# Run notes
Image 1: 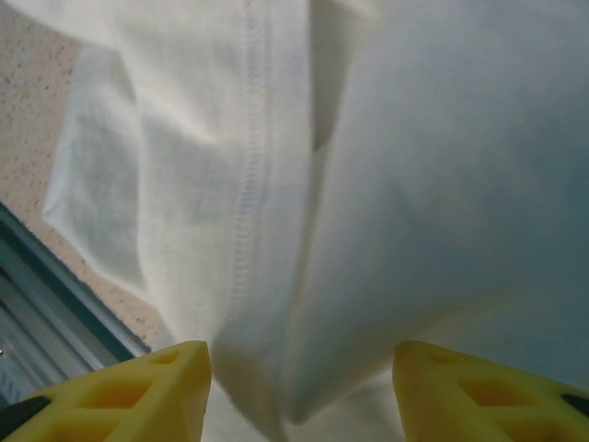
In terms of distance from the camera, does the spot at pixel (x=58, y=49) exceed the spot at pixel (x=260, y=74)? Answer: yes
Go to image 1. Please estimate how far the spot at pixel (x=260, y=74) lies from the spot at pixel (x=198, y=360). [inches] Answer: 3.2
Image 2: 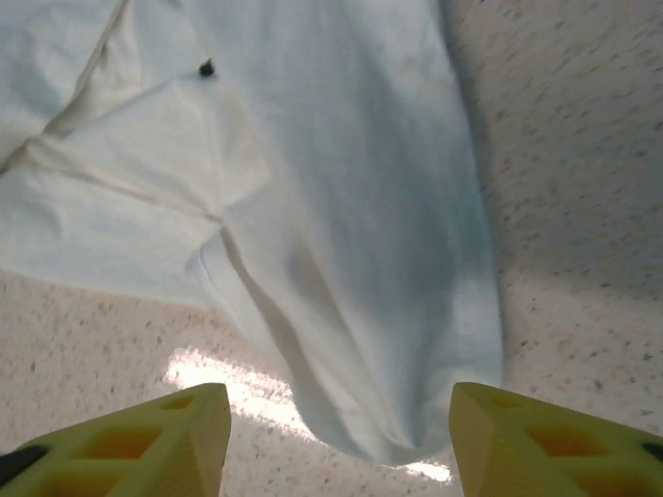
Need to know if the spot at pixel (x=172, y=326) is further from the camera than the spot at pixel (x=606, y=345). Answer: yes
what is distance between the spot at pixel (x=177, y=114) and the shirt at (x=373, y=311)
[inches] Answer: 5.6
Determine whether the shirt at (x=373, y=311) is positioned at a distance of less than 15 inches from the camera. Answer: yes
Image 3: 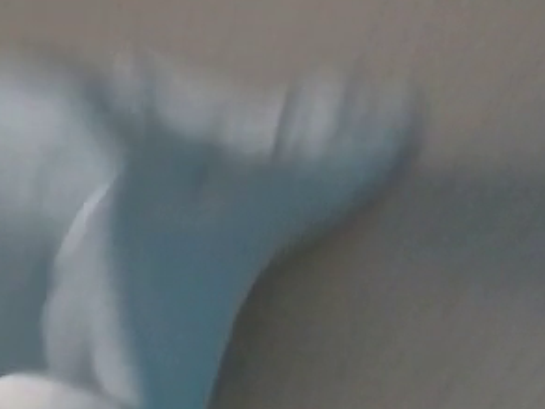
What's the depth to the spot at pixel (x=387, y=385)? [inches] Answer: 14.7
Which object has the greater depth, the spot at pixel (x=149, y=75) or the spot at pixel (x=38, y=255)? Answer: spot at pixel (x=149, y=75)
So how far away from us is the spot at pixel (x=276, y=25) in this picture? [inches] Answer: 19.7
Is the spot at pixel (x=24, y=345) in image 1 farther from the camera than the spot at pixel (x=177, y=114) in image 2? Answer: yes
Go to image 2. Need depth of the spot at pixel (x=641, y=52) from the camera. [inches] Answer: 6.8
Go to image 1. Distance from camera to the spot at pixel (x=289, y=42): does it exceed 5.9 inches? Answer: no
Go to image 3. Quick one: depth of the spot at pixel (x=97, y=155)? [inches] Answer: 17.5
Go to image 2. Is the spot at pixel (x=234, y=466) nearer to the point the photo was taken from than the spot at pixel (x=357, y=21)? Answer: no
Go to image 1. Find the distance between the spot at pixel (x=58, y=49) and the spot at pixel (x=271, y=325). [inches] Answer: 8.0
